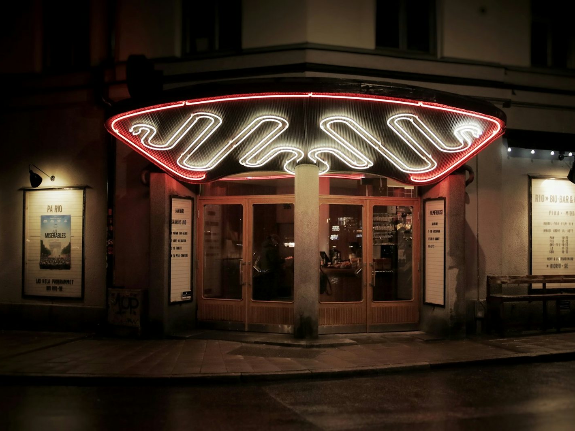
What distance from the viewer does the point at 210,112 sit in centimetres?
995

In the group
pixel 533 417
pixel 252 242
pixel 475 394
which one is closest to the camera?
pixel 533 417

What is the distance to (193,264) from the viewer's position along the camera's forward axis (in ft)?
42.0

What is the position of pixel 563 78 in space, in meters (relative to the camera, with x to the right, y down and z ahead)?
(6.58, -3.27, 13.35)

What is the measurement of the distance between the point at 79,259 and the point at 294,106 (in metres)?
6.61

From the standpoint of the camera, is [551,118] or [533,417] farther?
[551,118]

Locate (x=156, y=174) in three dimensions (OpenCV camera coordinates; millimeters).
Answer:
(-2746, -854, 12241)

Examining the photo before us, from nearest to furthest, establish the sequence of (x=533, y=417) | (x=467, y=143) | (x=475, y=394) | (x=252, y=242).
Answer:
(x=533, y=417) < (x=475, y=394) < (x=467, y=143) < (x=252, y=242)

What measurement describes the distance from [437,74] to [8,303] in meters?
11.0

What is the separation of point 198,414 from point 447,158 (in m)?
6.92

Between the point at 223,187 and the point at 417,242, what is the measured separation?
4.44 meters

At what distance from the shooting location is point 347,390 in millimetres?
7980

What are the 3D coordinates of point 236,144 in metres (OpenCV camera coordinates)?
(-0.96, -1.32, 10.80)

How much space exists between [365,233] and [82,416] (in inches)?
276

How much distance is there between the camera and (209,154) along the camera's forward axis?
1136 cm

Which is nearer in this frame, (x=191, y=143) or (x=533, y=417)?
(x=533, y=417)

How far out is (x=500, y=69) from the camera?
41.5ft

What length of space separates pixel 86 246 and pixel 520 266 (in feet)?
32.4

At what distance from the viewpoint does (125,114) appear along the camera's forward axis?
10.3m

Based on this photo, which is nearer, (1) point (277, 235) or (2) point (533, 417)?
(2) point (533, 417)

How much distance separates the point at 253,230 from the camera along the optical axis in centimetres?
1248

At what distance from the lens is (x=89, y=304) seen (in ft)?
43.1

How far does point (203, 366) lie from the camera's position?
923 centimetres
